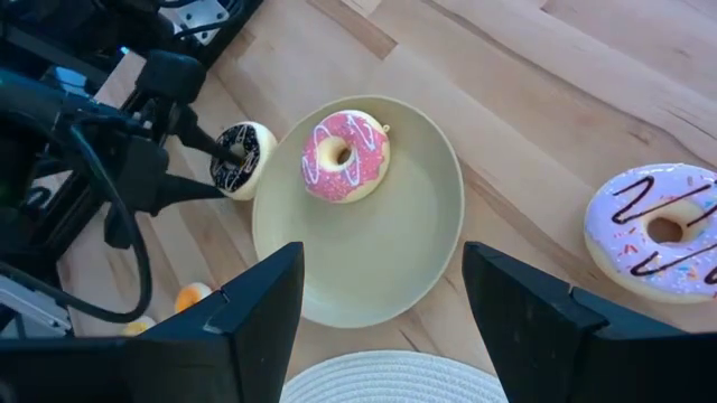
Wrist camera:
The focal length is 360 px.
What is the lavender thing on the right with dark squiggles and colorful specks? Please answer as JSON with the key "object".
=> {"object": "donut"}
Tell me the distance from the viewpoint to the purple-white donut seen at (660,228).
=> 8.7 in
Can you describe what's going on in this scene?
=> A black robot gripper on the left is holding a small donut with dark icing beside a pale round plate or bowl that has a pink-iced donut in it. A lavender donut with dark squiggles and sprinkles sits on the wooden surface to the right, and part of a round white woven-looking item shows at the bottom. The dark jaws of another gripper reach in from the bottom edge.
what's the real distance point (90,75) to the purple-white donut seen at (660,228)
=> 68.1 in
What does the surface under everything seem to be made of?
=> It seems to be made of light-colored wood.
